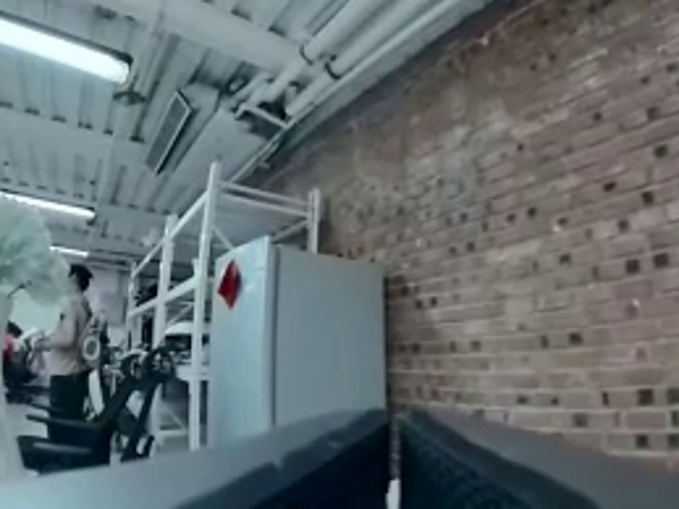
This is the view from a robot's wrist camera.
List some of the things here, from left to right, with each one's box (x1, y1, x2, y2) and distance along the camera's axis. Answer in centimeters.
white metal rack: [126, 163, 322, 451], 207.7 cm
white refrigerator: [207, 239, 385, 446], 128.0 cm

